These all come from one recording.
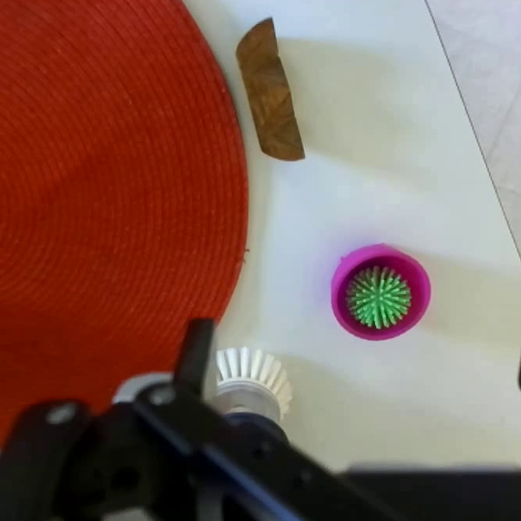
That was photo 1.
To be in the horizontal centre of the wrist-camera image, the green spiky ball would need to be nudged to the left.
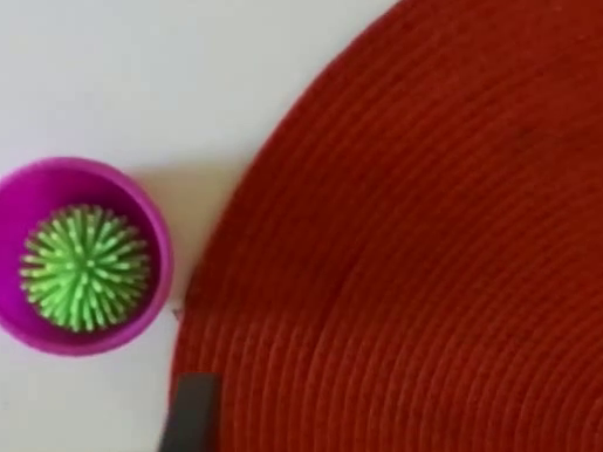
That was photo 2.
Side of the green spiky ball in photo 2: left.
